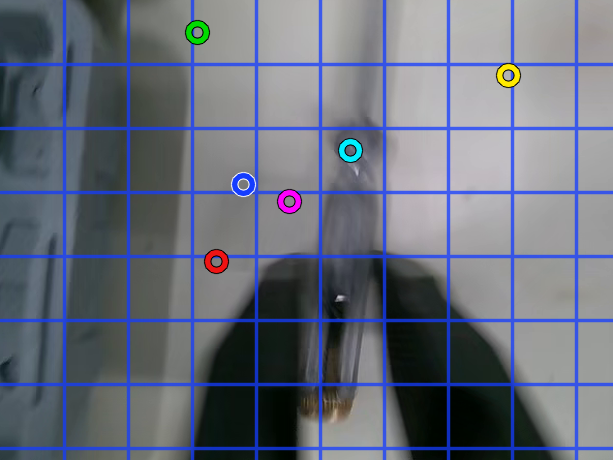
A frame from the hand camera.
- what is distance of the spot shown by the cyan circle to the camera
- Seen from the camera, the spot shown by the cyan circle lies at a depth of 10.3 cm.
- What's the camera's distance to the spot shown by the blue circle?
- From the lens, the spot shown by the blue circle is about 10.3 cm away.
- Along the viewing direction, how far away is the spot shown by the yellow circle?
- In camera coordinates, the spot shown by the yellow circle has a depth of 10.2 cm.
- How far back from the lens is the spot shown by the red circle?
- The spot shown by the red circle lies at roughly 10.3 cm from the camera.
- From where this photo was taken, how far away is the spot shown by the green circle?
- The scene depth at the spot shown by the green circle is 10.4 cm.
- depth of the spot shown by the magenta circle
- The spot shown by the magenta circle lies at roughly 10.3 cm from the camera.
